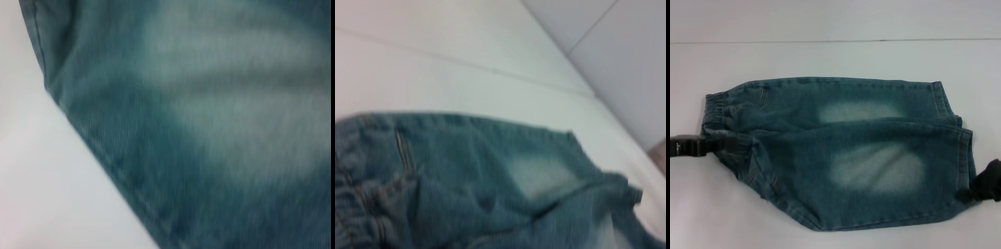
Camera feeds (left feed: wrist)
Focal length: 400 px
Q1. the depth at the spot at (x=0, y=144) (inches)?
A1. Approximately 14.0 in.

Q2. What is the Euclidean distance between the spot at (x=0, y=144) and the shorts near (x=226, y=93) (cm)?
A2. Roughly 21.3 cm in a straight line.

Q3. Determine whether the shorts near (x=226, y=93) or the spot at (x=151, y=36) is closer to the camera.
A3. I'd say the shorts near (x=226, y=93).

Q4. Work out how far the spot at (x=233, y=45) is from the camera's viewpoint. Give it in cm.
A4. 27.6 cm, roughly.

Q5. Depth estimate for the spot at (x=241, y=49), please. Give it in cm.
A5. The depth is 27.2 cm.

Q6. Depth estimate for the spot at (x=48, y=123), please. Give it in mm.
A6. Roughly 338 mm from the viewpoint.

